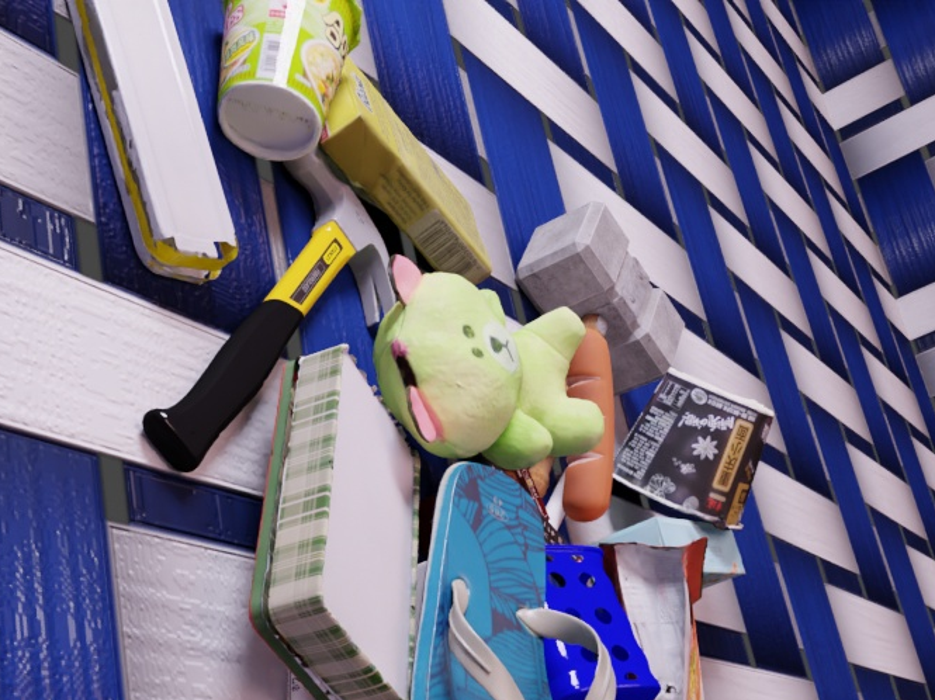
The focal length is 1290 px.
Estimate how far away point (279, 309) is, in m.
0.81
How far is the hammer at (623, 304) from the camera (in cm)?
113.6
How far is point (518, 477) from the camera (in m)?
0.92
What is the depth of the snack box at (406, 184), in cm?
99.2
